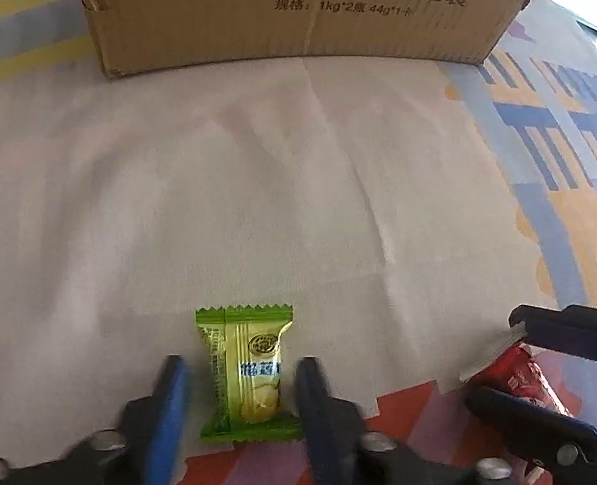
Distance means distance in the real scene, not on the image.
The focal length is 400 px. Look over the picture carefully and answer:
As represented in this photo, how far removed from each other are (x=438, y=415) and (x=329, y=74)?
163mm

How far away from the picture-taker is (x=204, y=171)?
0.152m

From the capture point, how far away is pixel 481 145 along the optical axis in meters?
0.189

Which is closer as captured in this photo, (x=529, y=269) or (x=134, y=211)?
(x=134, y=211)

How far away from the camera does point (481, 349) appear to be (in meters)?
0.141

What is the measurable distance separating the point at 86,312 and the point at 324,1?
0.542ft

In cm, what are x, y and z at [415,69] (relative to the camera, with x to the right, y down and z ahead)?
(6.9, -9.9, 20.5)

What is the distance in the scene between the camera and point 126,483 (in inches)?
2.47

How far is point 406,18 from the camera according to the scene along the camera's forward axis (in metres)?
0.176

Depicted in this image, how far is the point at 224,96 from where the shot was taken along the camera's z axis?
0.171m

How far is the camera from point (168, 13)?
141 mm

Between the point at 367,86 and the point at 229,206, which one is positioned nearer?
the point at 229,206

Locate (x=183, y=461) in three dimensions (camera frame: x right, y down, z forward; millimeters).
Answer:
(-35, 69, 107)

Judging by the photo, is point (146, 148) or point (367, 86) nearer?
point (146, 148)

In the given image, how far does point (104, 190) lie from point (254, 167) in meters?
0.061

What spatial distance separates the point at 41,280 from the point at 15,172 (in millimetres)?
56

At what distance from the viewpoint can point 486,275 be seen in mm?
156
